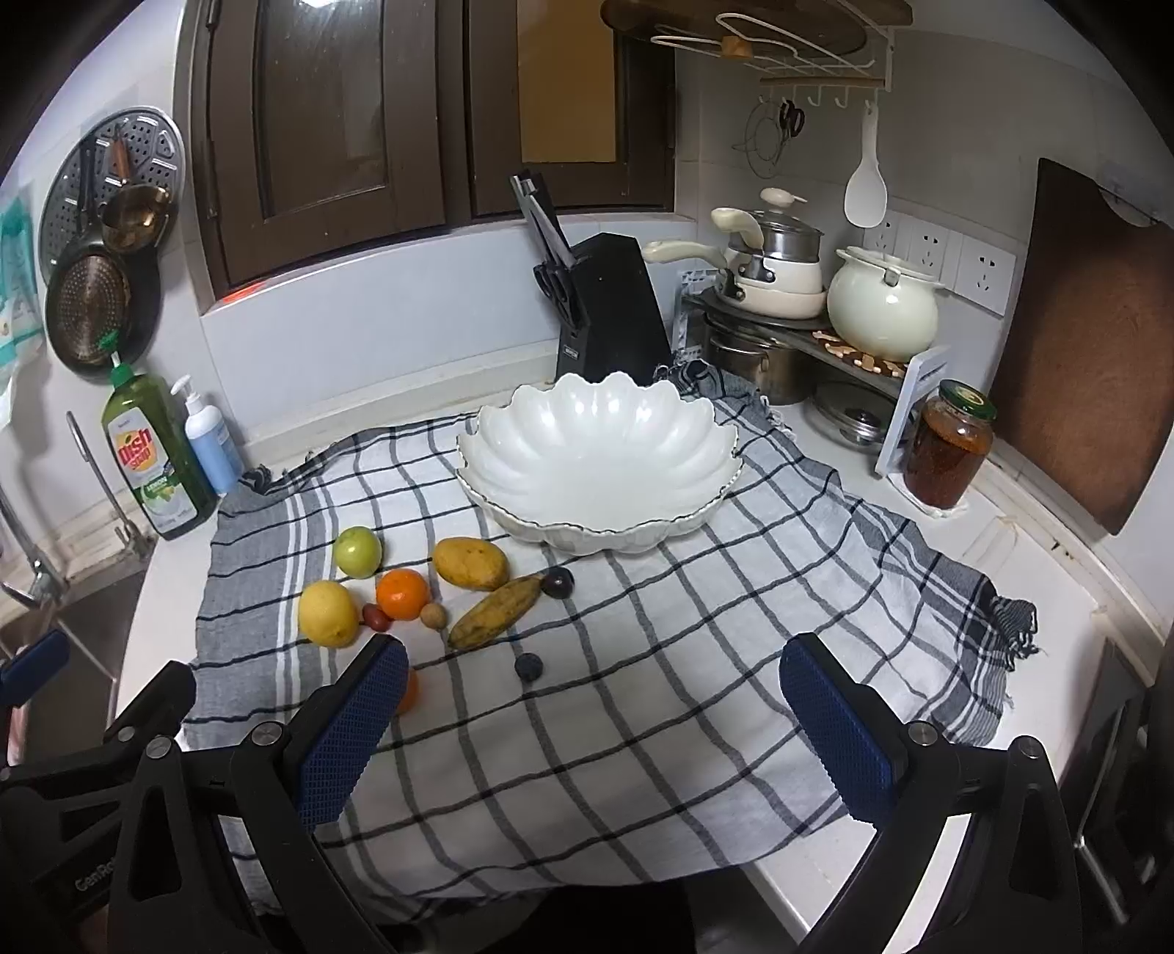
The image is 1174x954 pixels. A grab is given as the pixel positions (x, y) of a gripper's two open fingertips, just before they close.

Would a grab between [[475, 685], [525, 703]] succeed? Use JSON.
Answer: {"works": false, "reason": "misses"}

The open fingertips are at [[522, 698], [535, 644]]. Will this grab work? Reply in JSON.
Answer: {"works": true}

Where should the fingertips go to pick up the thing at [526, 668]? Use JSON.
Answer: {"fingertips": [[502, 677], [558, 663]]}

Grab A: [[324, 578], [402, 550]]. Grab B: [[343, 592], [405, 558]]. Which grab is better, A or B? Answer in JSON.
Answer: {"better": "A", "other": "slips"}

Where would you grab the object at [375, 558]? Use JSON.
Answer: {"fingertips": [[332, 578], [392, 545]]}

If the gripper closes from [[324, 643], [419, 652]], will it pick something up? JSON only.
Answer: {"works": false, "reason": "finger_hits_object"}

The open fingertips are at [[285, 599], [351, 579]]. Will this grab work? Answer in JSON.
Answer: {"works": false, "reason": "misses"}

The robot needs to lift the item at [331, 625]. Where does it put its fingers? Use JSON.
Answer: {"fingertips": [[299, 647], [365, 597]]}

